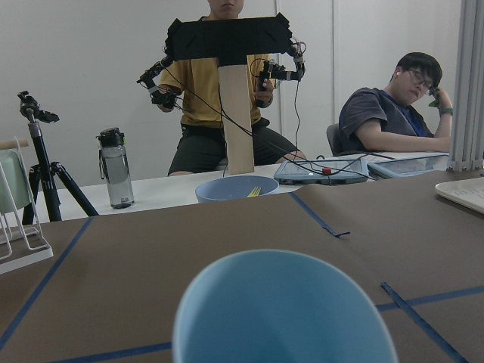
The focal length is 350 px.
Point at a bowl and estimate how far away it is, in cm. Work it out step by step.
Pixel: (229, 188)
Endpoints: (195, 192), (277, 181)
Apparent span = sqrt((277 - 195)^2 + (192 - 181)^2) = 83 px
True span ≈ 19.7 cm
Distance from the camera = focal length * true span / apparent span = 350 * 19.7 / 83 = 83.1 cm
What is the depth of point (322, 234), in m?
0.527
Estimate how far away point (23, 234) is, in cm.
53.3
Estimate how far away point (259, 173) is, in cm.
129.1
